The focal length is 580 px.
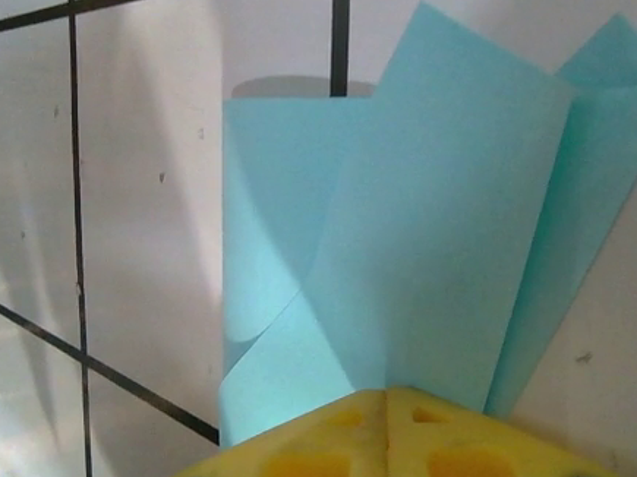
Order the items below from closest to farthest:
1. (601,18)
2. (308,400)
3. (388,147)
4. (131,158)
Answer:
(601,18) → (388,147) → (308,400) → (131,158)

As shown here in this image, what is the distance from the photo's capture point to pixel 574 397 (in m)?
0.075

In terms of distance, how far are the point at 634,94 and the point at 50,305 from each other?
18.1cm

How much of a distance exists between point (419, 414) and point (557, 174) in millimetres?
38

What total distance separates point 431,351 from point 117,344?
0.342 feet

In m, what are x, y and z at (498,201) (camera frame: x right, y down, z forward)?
(0.025, -0.005, 0.077)

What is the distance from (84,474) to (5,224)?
3.53 inches

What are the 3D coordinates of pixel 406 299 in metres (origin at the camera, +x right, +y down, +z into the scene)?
(0.014, 0.009, 0.089)

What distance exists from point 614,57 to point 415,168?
0.102ft

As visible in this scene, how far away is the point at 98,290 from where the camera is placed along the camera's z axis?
16.7 centimetres

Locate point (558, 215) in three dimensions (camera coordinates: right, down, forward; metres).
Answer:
(0.031, -0.003, 0.073)

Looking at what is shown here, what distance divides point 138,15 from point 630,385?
0.418 feet

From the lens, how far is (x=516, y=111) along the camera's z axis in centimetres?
7.4

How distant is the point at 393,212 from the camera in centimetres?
8.9

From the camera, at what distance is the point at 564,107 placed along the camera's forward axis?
6.9cm

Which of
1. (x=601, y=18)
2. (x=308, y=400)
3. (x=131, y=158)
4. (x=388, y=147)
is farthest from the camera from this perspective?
(x=131, y=158)

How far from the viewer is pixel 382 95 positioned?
0.290 ft

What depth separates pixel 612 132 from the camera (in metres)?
0.066

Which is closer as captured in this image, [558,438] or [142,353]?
[558,438]

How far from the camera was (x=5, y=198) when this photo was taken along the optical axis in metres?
0.210

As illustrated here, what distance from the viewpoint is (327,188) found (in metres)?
0.099

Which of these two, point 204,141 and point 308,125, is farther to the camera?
point 204,141

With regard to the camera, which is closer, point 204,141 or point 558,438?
point 558,438
